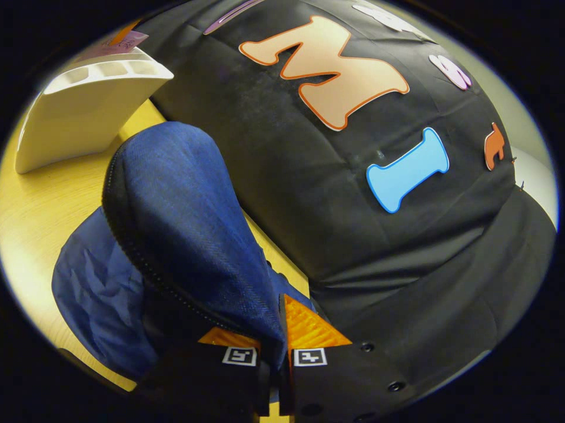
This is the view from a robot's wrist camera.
camera-to-point <346, 94> distance: 35.3 centimetres.
point <319, 227> observed depth: 51.6 centimetres.
depth to point <361, 247>: 52.8 centimetres.
range to point <335, 281>: 59.2 centimetres.
point <197, 117> camera depth: 42.0 centimetres.
point <412, 297> z distance from camera: 55.1 centimetres.
estimated depth of point <260, 83>: 36.1 centimetres.
